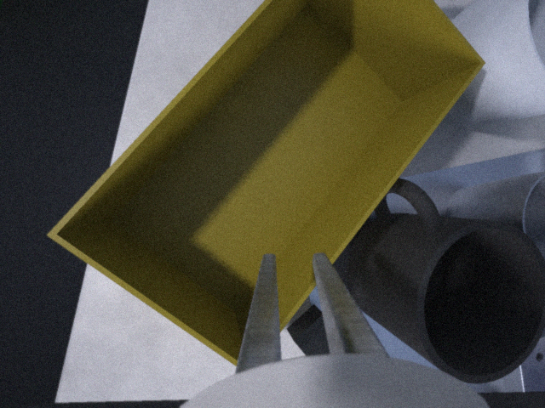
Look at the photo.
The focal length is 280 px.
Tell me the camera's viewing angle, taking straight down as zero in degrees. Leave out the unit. 13
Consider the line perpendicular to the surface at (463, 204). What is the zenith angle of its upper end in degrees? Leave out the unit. 80
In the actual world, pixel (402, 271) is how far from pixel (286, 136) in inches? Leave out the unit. 4.6
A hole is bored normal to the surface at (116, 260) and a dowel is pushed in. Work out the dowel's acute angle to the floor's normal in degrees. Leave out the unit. 90
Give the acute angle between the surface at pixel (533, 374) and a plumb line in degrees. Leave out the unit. 90
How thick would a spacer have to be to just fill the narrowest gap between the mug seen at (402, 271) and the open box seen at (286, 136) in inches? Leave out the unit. 0.3
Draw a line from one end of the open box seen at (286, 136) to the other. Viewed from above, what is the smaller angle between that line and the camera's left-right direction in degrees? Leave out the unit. 50
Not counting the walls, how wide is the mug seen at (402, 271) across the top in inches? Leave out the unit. 3.2
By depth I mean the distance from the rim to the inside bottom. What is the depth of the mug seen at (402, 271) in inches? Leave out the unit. 2.9
